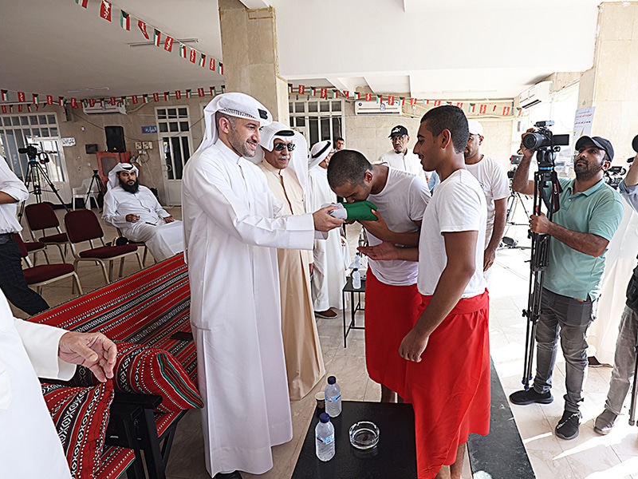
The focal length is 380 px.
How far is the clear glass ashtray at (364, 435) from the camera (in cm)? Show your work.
Edge pixels: (348, 435), (380, 435)
Actual size ~ 12.3 cm
Apparent size = 380 - 348 = 32 px
Distance from the camera = focal length * actual size / apparent size = 380 * 12.3 / 32 = 146.1 cm
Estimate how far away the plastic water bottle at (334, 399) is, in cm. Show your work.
Edge pixels: (331, 375), (333, 418)
Actual size ~ 17.7 cm
Apparent size = sqrt((333 - 331)**2 + (418 - 375)**2) = 43 px
Distance from the camera = focal length * actual size / apparent size = 380 * 17.7 / 43 = 156.4 cm
